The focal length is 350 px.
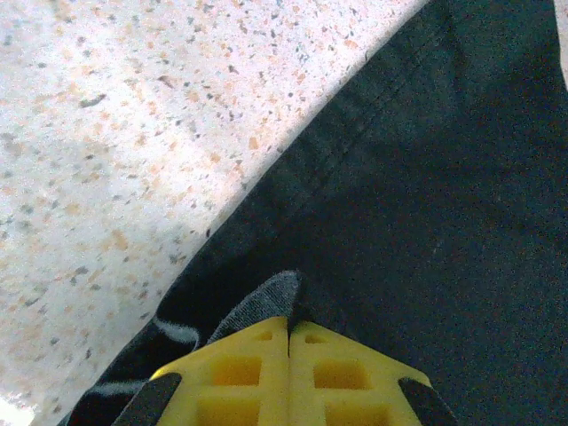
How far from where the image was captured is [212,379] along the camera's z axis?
6.7 cm

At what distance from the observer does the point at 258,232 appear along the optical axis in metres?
0.139

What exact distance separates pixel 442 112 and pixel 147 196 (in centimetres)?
15.7

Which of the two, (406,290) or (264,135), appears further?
(406,290)

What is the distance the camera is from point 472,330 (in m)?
0.233

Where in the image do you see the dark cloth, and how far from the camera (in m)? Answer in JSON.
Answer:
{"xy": [426, 177], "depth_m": 0.186}

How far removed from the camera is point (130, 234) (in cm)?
11.7

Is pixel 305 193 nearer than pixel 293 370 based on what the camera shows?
No

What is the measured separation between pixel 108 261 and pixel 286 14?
116mm

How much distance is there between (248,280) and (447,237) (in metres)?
0.130

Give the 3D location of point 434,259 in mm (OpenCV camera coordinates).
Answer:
(88, 27, 201)

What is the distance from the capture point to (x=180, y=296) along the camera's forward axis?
0.125 m

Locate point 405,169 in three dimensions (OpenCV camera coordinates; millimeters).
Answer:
(62, -22, 177)

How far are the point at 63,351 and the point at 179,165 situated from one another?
2.80 inches

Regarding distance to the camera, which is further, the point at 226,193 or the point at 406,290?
the point at 406,290

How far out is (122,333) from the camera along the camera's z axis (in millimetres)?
118

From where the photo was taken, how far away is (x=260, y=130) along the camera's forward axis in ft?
0.454

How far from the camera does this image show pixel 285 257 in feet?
0.484
